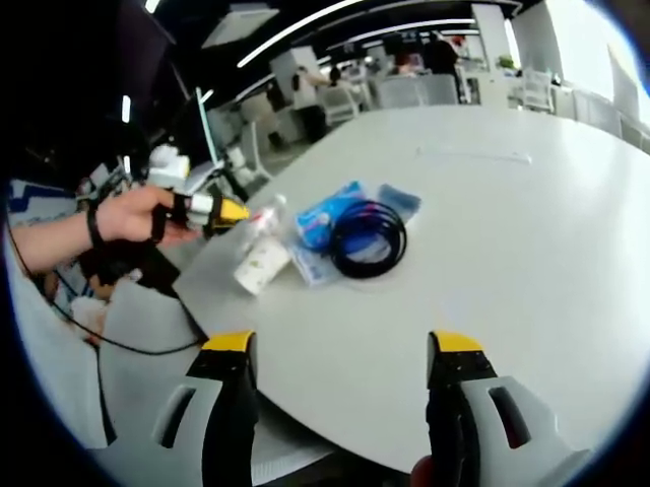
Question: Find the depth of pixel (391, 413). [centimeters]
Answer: 14.4

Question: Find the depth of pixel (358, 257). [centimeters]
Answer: 29.5

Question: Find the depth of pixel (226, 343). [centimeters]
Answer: 8.7

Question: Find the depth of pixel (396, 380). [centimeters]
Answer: 16.8

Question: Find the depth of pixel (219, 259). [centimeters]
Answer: 43.3

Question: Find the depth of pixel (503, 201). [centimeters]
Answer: 27.5

